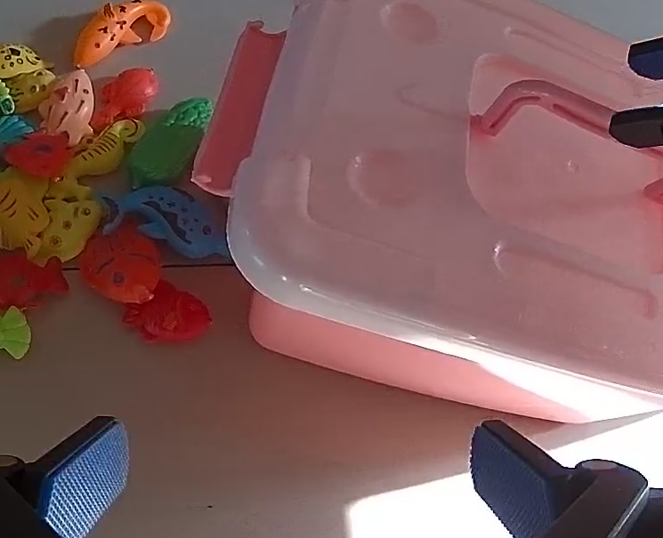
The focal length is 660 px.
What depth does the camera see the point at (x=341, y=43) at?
approx. 27.2 centimetres
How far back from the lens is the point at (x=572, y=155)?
approx. 28.2 centimetres
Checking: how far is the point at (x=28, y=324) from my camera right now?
approx. 34.9 centimetres
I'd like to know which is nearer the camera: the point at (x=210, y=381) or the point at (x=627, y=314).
the point at (x=627, y=314)
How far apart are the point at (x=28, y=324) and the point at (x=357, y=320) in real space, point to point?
approx. 21.4 centimetres
